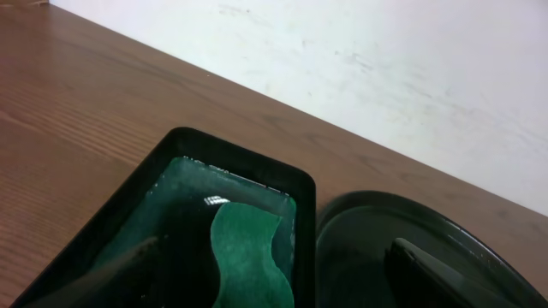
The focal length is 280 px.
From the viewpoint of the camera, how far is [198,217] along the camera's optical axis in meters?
0.290

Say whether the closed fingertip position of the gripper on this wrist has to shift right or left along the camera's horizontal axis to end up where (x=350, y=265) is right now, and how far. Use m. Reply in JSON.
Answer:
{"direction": "right", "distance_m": 0.085}

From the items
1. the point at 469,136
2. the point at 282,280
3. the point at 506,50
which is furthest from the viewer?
the point at 469,136

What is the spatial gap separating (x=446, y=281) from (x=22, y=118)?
41.2 centimetres

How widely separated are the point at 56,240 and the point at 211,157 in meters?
0.172

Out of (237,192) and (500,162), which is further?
(500,162)

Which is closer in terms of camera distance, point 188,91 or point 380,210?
point 380,210

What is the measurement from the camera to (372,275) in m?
0.314

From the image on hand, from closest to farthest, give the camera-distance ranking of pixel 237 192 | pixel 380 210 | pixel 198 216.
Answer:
1. pixel 198 216
2. pixel 237 192
3. pixel 380 210

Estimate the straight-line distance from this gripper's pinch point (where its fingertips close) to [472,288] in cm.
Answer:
5.6

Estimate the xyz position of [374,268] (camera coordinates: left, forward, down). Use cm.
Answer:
(-11.5, 32.4, 13.3)

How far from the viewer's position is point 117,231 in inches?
9.53

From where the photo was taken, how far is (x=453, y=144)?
0.592 metres

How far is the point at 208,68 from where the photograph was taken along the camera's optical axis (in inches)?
23.09

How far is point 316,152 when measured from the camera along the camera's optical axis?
0.489 m

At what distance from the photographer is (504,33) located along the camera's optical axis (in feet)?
1.576

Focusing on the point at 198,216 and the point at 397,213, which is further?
the point at 397,213

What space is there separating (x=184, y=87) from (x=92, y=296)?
0.480 m

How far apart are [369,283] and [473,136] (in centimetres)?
45.1

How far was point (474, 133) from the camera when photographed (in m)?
0.575

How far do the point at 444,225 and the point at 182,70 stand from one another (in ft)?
1.761

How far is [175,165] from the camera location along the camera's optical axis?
0.332 m

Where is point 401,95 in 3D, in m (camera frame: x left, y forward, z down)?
(-0.250, 0.556, -0.119)

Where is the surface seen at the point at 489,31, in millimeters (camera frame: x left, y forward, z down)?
(-373, 482, -216)

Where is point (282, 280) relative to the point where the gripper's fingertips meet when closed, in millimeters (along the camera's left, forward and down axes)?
(-6, 139, 72)

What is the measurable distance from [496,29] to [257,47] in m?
0.426

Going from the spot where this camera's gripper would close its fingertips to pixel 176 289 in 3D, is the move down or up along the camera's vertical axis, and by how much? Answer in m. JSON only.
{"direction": "down", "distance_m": 0.078}
